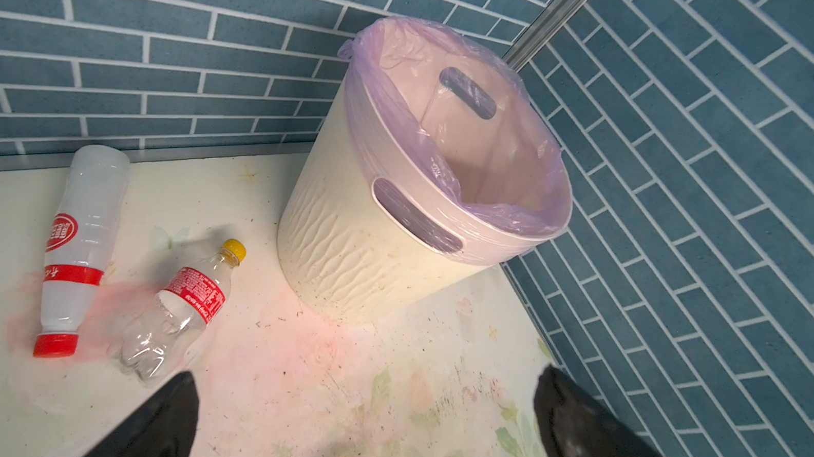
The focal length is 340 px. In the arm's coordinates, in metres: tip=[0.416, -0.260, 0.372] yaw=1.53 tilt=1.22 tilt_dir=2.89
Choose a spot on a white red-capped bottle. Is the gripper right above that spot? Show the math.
White red-capped bottle: pixel (79, 242)
Spot straight below the gripper: (188, 454)
Offset right in the image ≈ -0.157 m
Offset up in the image ≈ 0.157 m
Image right, in the arm's axes = (cos(yaw), sin(yaw)) = (cos(1.53), sin(1.53)) = (0.041, 0.999)
Image up, in the arm's axes = (-sin(yaw), cos(yaw)) = (-0.999, 0.041)
Move = offset right × image right + offset up × image up = -0.157 × (0.041, 0.999) + 0.157 × (-0.999, 0.041) = (-0.163, -0.150) m
Target = tip + move = (0.416, -0.260) + (-0.163, -0.150) = (0.253, -0.410) m
Length of the move = √((-0.163)² + (-0.150)²) = 0.222 m
Lined up (within 0.02 m)? 0.222 ≥ 0.02, so no
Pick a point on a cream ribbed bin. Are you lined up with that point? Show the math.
Cream ribbed bin: pixel (365, 259)
Spot straight below the gripper: (188, 454)
Offset right in the image ≈ 0.102 m
Offset up in the image ≈ 0.141 m
Image right, in the arm's axes = (cos(yaw), sin(yaw)) = (cos(1.53), sin(1.53)) = (0.041, 0.999)
Image up, in the arm's axes = (-sin(yaw), cos(yaw)) = (-0.999, 0.041)
Move = offset right × image right + offset up × image up = 0.102 × (0.041, 0.999) + 0.141 × (-0.999, 0.041) = (-0.137, 0.108) m
Target = tip + move = (0.416, -0.260) + (-0.137, 0.108) = (0.279, -0.152) m
Length of the move = √((-0.137)² + 0.108²) = 0.174 m
Lined up (within 0.02 m)? 0.174 ≥ 0.02, so no
